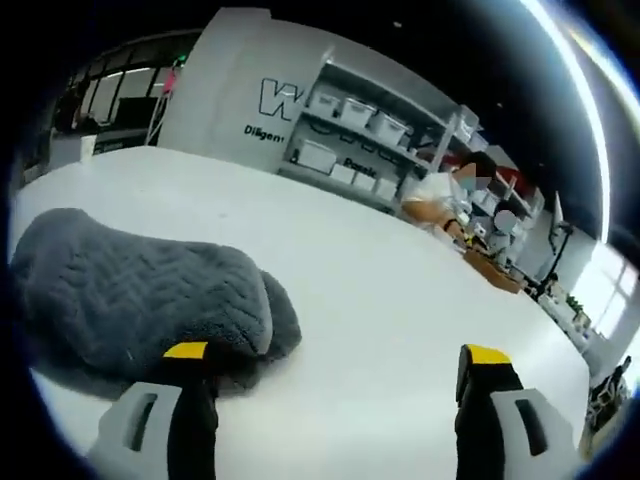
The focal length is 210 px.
I'm trying to tell which is farther from the camera, the spot at pixel <194, 134> or the spot at pixel <374, 334>. Answer in a sentence.
Seen from the camera, of the spot at pixel <194, 134> and the spot at pixel <374, 334> the further one is the spot at pixel <194, 134>.
What depth does the camera see the spot at pixel <364, 211> at? Answer in a sentence.
The estimated depth of the spot at pixel <364, 211> from the camera is 33.1 inches.
What's the range from the camera to the spot at pixel <396, 304>? Answer in a sentence.
The distance between the camera and the spot at pixel <396, 304> comes out to 11.8 inches.
So how far away from us is the spot at pixel <457, 307> in this picture? Answer in a sentence.
The distance from the camera to the spot at pixel <457, 307> is 14.5 inches.
Can you tell how far the spot at pixel <473, 359> is from the camera? Answer in a sentence.
The depth at the spot at pixel <473, 359> is 2.9 inches.
The spot at pixel <396, 304> is how far from the spot at pixel <457, 307>? Answer in a sentence.
The actual distance between the spot at pixel <457, 307> and the spot at pixel <396, 304> is close to 7.1 inches.
How far is the spot at pixel <214, 114> from me, looking through this camera? Answer in a sentence.
The spot at pixel <214, 114> is at a depth of 71.4 inches.
